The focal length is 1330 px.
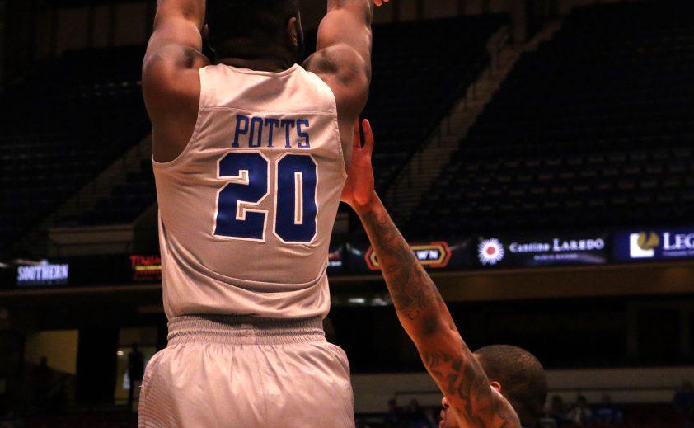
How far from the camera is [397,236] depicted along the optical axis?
2883 mm

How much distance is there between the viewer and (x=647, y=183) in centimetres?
1940

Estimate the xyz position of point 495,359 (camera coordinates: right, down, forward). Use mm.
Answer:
(356, 347, 3185)

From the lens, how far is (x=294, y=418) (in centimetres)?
234

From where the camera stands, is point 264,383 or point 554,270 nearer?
point 264,383

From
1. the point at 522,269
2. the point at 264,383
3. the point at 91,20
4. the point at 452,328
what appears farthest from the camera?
the point at 91,20

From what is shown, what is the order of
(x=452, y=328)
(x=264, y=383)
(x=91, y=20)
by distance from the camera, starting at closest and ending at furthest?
(x=264, y=383) → (x=452, y=328) → (x=91, y=20)

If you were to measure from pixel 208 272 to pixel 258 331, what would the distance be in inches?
5.4

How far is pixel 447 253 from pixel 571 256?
174cm

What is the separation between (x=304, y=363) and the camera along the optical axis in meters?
2.41

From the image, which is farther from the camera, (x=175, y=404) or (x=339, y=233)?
(x=339, y=233)

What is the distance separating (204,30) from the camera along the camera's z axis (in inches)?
103

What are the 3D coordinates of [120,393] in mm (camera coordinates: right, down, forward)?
(-4235, 3364, 25214)

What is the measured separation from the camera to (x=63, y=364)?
25.1 m

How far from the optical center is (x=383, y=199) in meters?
20.2

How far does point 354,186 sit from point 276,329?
1.25 ft

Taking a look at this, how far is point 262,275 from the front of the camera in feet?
7.87

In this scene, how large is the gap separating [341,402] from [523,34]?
916 inches

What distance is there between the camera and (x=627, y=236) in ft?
59.0

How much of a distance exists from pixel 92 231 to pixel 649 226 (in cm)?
887

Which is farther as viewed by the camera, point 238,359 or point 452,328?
point 452,328

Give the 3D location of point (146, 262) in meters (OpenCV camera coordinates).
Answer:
(-3.06, 0.74, 20.48)

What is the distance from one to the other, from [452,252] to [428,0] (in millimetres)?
9704
